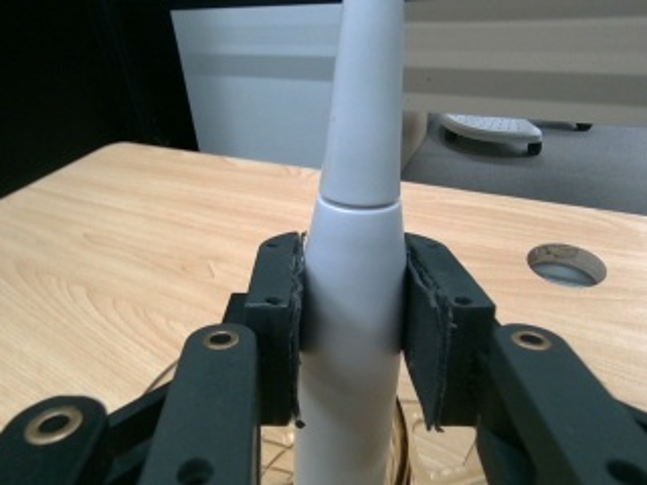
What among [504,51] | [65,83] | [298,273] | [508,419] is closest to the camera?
[508,419]

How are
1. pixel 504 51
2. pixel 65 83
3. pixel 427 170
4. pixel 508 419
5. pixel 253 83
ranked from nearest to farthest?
pixel 508 419
pixel 504 51
pixel 65 83
pixel 253 83
pixel 427 170

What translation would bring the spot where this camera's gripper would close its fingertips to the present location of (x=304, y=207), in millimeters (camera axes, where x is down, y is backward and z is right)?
(-39, -291, -23)

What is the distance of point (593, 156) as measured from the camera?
1.596 meters

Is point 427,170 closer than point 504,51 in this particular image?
No

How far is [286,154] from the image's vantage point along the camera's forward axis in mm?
1533

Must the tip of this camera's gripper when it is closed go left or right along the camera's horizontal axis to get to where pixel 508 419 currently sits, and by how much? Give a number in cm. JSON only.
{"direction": "right", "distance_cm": 2.2}

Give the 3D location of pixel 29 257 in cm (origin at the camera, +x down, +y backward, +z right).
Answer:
(1.3, -37.4, -25.7)

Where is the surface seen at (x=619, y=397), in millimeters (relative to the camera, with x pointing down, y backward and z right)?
(79, -226, 150)

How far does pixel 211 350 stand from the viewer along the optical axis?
67mm

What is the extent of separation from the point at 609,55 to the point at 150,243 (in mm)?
1158

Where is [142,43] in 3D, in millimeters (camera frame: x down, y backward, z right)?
(-594, -1286, -539)

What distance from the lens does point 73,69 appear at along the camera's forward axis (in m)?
1.255

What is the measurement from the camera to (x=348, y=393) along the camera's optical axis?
96 millimetres

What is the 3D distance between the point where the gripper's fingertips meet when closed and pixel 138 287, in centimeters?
26.2

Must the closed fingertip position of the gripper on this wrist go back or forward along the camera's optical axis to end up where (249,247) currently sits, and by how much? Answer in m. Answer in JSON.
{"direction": "forward", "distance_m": 0.246}

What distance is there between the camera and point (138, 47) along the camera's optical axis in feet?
4.198

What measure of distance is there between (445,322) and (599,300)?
0.257 m

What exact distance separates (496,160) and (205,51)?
1.094 meters

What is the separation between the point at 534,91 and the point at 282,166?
38.25 inches

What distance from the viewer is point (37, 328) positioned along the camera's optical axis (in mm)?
301

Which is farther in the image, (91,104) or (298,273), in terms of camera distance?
(91,104)

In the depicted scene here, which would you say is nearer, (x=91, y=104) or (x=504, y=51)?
(x=504, y=51)

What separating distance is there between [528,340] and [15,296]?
1.238 feet

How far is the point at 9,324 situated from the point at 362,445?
0.311m

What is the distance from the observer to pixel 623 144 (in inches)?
65.14

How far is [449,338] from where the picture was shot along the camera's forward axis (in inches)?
2.94
